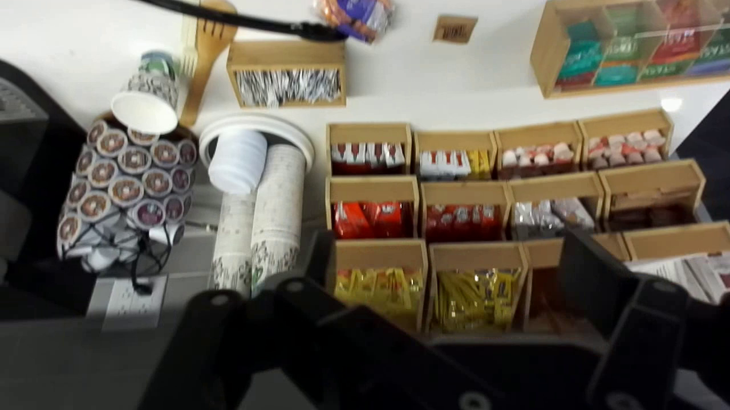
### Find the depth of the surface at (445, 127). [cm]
84.1cm

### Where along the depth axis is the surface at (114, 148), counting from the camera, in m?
0.699m

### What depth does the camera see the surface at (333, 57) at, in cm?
61.2cm

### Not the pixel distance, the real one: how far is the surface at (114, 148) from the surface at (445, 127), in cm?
59.8cm

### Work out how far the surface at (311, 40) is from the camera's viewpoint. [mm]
619mm

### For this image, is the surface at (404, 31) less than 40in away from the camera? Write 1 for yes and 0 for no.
1

